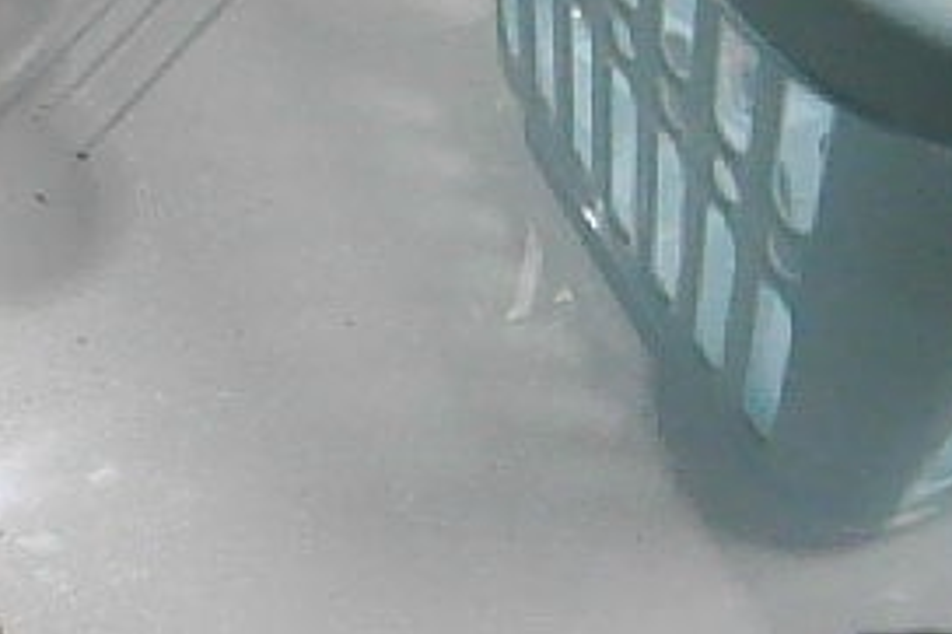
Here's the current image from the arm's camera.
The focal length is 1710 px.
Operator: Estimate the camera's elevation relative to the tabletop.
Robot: 332 mm
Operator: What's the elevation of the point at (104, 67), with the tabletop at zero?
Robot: 0 mm
